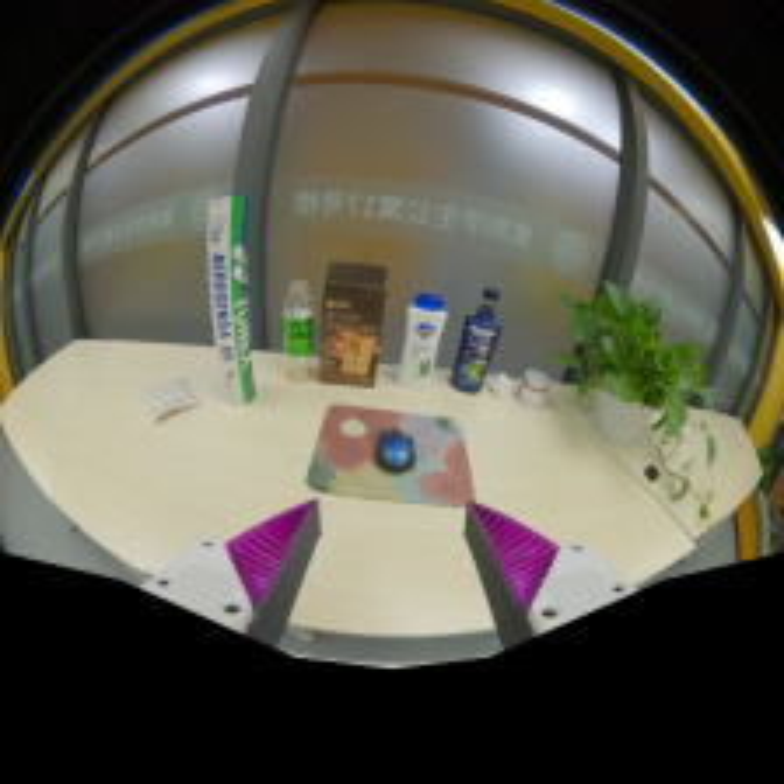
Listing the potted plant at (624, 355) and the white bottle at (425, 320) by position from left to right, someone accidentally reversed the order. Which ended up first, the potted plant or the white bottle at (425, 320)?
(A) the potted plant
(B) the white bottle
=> (A) the potted plant
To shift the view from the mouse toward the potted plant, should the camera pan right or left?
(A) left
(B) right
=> (B) right
